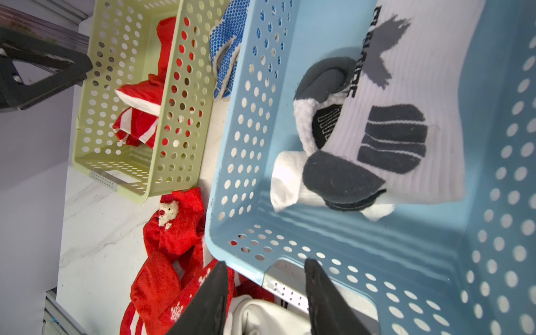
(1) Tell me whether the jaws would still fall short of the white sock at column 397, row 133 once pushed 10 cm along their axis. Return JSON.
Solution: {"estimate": false}
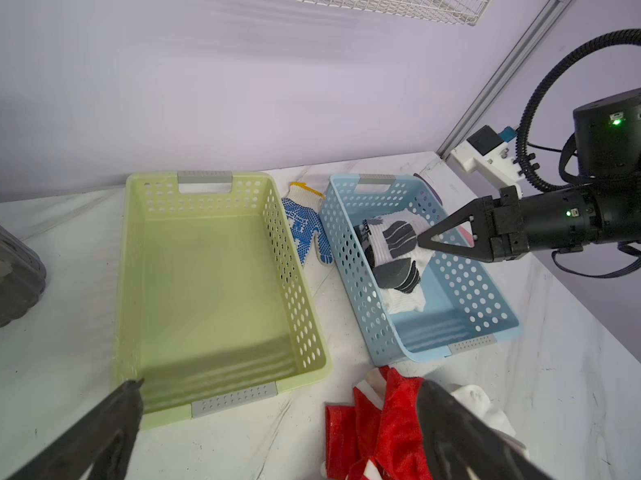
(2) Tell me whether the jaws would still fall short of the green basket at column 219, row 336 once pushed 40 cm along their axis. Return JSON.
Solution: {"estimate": false}
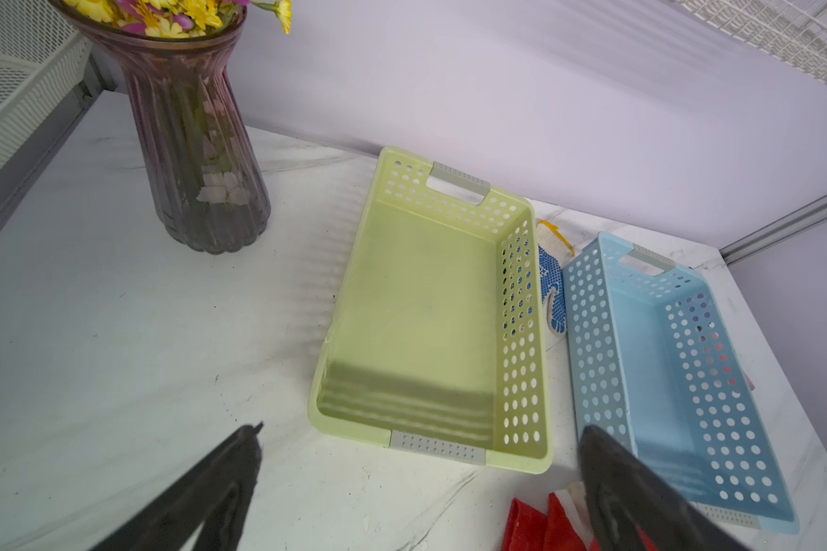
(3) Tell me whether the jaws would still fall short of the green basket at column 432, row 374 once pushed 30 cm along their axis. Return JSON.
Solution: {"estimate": false}
